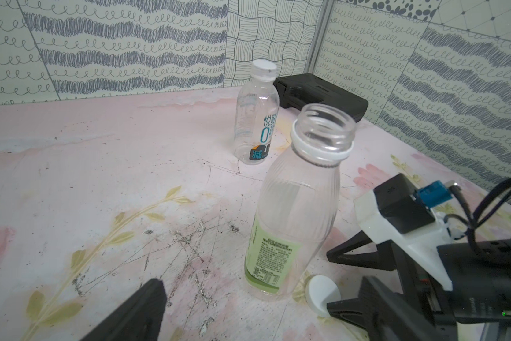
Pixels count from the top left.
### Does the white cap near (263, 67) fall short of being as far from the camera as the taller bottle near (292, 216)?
no

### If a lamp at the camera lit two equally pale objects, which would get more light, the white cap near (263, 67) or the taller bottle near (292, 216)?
the taller bottle

